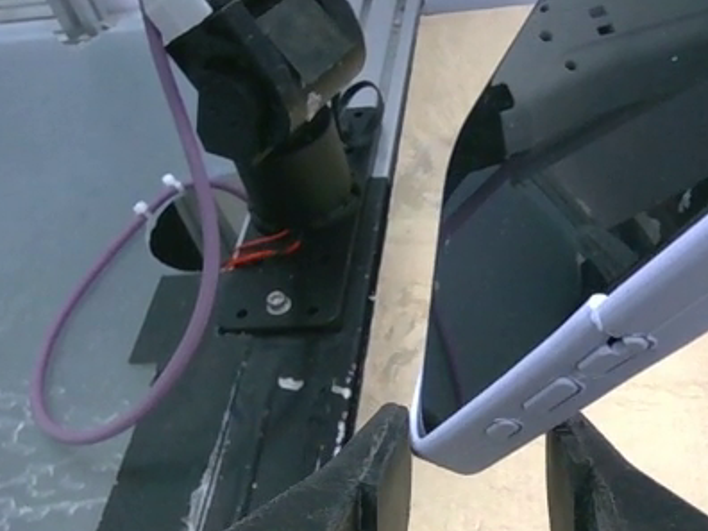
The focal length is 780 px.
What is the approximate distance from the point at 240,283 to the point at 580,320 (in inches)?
15.37

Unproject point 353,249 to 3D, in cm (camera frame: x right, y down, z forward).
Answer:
(0.1, -0.9, 46.8)

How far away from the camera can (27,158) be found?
618 millimetres

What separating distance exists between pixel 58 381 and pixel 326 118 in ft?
0.671

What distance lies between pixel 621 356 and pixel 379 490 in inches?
1.48

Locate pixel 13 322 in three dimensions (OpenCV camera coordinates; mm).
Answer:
(-196, 35, 490)

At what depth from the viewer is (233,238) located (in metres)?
0.497

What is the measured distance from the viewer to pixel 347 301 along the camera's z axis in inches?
17.40

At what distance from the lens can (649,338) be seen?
7.6 cm

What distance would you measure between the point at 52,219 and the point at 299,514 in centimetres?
50.6

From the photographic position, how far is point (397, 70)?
0.605 meters

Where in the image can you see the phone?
(644, 93)

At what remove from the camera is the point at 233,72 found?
388 mm

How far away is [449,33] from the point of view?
0.633 metres

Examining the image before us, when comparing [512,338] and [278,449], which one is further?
[278,449]

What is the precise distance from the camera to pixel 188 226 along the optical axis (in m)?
0.489

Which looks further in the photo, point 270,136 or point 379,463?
point 270,136

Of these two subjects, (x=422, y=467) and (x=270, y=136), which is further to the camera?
(x=270, y=136)
